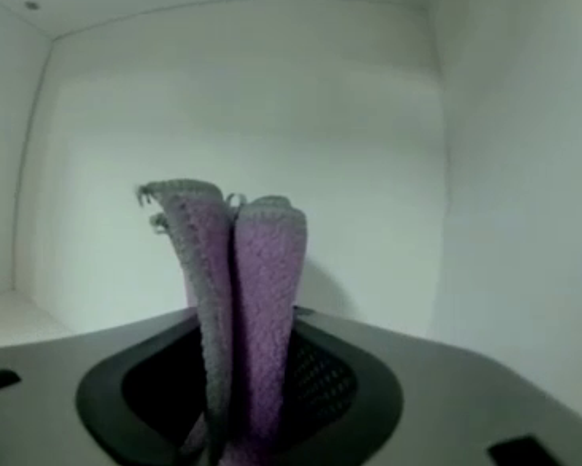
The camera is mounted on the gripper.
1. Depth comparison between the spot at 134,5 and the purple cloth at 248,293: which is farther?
That would be the spot at 134,5.
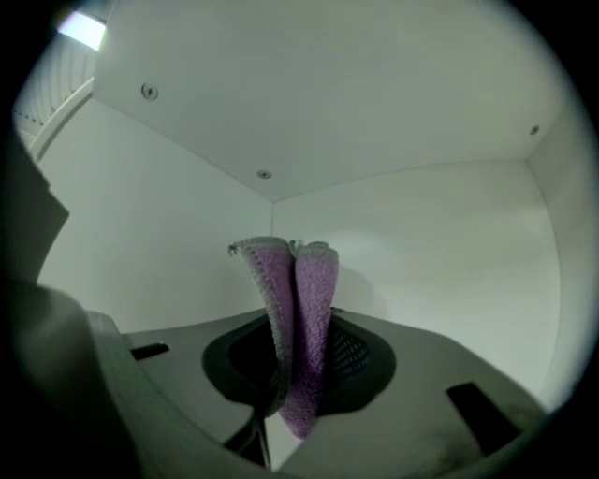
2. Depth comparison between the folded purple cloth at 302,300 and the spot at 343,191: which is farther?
That would be the spot at 343,191.
